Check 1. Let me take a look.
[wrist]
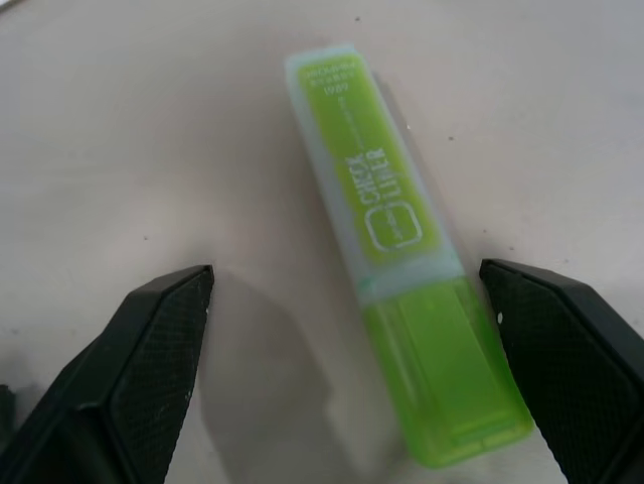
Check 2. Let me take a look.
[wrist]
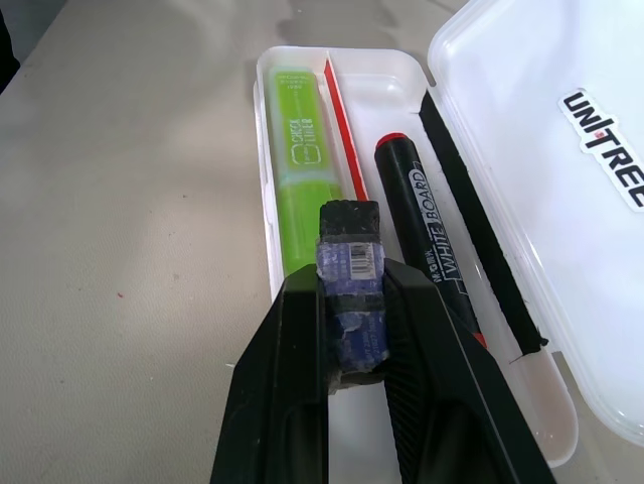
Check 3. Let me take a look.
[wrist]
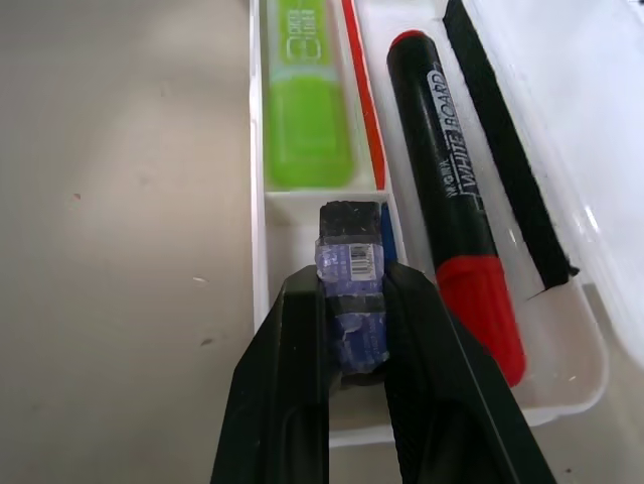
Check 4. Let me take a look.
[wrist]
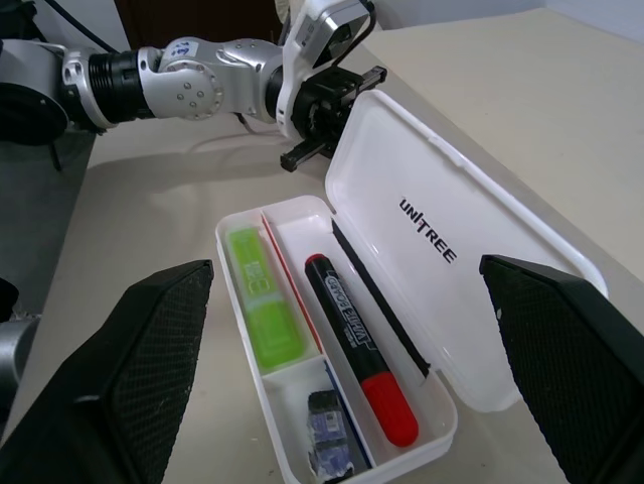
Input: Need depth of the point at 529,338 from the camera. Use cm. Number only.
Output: 8.1
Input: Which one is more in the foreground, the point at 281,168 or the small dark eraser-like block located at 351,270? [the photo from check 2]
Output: small dark eraser-like block located at 351,270
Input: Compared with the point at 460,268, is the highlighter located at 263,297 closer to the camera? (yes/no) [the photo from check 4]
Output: No
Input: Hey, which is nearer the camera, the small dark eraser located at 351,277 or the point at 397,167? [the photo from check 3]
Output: small dark eraser located at 351,277
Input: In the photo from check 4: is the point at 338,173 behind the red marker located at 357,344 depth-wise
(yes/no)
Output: Yes
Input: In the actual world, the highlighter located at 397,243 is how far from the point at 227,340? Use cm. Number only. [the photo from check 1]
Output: 4.8
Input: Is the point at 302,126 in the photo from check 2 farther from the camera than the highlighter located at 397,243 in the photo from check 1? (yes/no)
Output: Yes
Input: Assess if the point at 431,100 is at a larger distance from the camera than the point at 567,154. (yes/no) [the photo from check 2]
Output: Yes
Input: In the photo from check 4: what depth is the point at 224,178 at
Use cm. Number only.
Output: 36.2
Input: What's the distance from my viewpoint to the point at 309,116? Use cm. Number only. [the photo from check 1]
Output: 10.5
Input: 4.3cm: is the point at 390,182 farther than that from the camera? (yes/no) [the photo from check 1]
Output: Yes
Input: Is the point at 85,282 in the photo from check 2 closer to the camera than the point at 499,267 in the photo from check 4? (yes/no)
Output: No
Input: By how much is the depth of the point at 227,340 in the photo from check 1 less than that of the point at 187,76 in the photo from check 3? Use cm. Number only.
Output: 4.5
